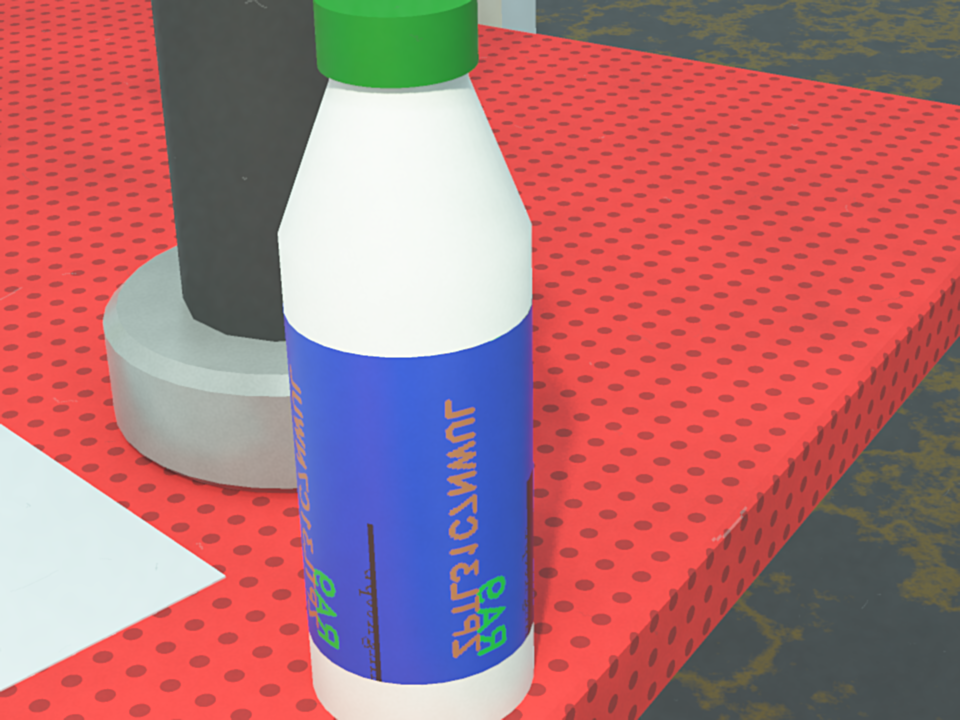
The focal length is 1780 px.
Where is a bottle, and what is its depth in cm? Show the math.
Pixel: (410, 374)
Edge pixels: (288, 361), (532, 358)
Size in pixels = √((532 - 288)² + (361 - 358)²) = 244 px
Real size ≈ 4.8 cm
Depth = focal length · real size / size in pixels = 1780 · 4.8 / 244 = 35.0 cm
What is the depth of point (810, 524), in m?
1.964
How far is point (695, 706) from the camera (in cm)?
169.1
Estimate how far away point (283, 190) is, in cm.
44.2
